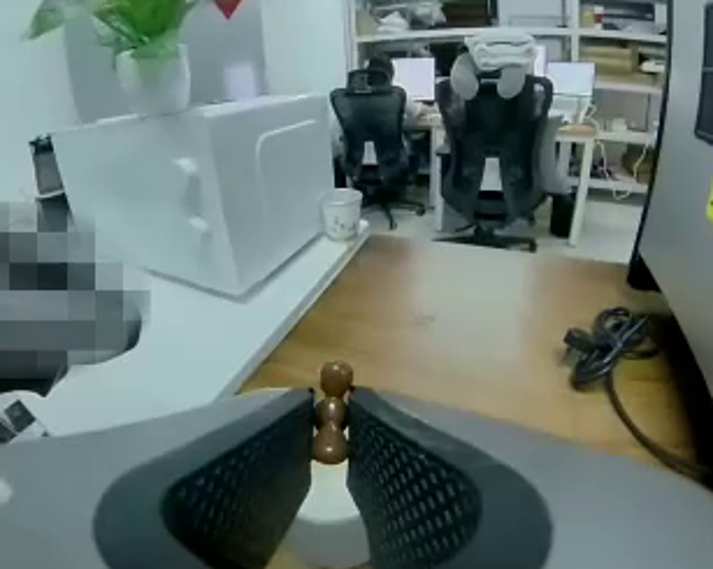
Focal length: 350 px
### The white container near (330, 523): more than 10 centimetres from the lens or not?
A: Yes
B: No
A: Yes

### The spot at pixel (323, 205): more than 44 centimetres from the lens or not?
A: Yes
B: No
A: Yes

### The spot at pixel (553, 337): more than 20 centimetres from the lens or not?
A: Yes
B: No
A: Yes

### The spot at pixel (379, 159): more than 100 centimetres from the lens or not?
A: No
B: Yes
B: Yes

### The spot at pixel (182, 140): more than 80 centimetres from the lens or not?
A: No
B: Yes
A: No

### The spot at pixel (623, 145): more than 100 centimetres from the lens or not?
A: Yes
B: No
A: Yes

